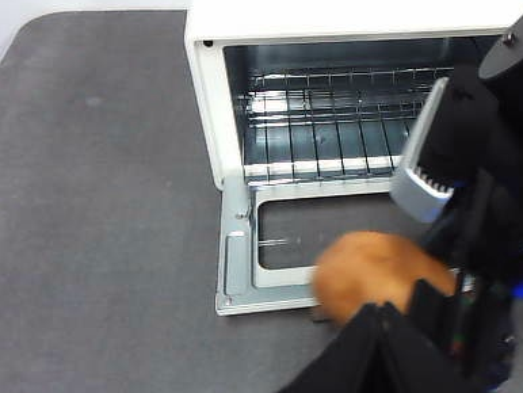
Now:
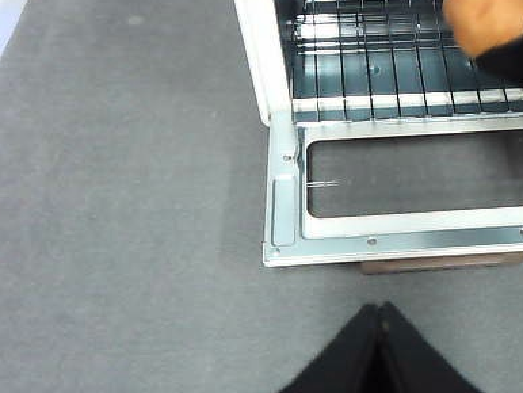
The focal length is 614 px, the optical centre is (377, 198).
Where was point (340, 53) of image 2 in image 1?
[289, 125]
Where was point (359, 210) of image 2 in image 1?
[309, 265]
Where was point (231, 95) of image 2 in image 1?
[185, 165]
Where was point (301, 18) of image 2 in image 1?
[252, 94]
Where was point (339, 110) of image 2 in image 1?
[288, 173]
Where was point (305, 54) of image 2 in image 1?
[256, 127]
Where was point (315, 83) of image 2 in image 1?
[265, 150]
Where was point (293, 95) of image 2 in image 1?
[245, 161]
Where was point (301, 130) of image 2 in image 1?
[252, 192]
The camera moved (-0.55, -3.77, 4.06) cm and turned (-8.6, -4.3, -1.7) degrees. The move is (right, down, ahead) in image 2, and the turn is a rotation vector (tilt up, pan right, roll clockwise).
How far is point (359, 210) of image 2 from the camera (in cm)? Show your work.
Match in image 1: (309, 265)
Lens distortion: small
Corrected for the turn = (309, 265) rotated by (8.6, 4.3, 1.7) degrees = (355, 171)
Shift in y = 171 − 210 = -39 px
Pixels from centre = 171 − 198 = -27 px
Depth = (focal length × move down − pixels from centre × move ahead) ÷ shift = (614 × (-3.77) − (-27) × 4.06) ÷ (-39) = (-2314.78 − (-109.62)) ÷ (-39) = -2205.16 ÷ (-39) = 56.5 cm
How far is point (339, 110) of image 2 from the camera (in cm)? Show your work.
Match in image 1: (288, 173)
Lens distortion: small
Corrected for the turn = (288, 173) rotated by (8.6, 4.3, 1.7) degrees = (336, 78)
Shift in y = 78 − 110 = -32 px
Pixels from centre = 78 − 198 = -120 px
Depth = (focal length × move down − pixels from centre × move ahead) ÷ shift = (614 × (-3.77) − (-120) × 4.06) ÷ (-32) = (-2314.78 − (-487.2)) ÷ (-32) = -1827.58 ÷ (-32) = 57.1 cm
